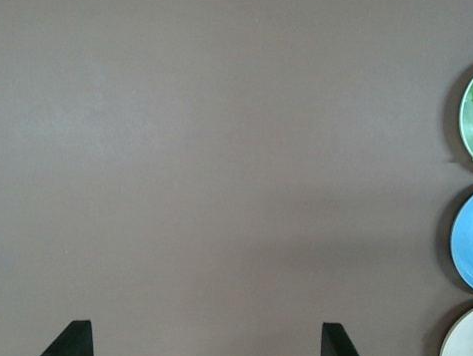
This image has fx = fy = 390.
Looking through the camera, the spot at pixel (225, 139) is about 61.9 centimetres away.
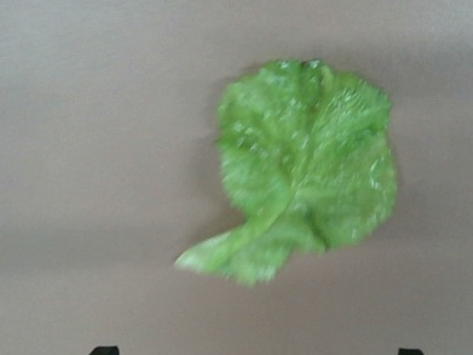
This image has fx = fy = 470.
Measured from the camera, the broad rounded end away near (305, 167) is 29.7 centimetres away.
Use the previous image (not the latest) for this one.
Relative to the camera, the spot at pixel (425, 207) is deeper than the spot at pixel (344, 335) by 50.7 centimetres.
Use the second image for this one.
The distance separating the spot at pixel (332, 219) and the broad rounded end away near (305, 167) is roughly 4.1 centimetres.
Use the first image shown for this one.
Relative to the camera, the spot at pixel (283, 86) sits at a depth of 61.9 centimetres.
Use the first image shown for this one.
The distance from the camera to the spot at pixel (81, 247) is 61.8 centimetres.
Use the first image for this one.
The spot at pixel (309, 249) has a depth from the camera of 63.6 centimetres.
